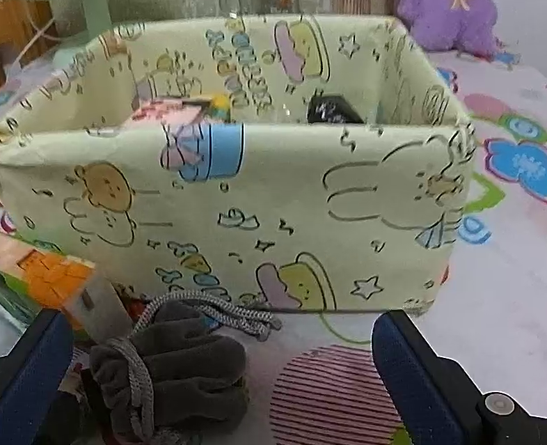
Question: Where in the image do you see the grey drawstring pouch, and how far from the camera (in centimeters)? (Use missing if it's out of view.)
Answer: (177, 384), 14 cm

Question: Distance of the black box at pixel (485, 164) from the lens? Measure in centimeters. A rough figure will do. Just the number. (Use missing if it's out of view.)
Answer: missing

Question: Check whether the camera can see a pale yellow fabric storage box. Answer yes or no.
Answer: yes

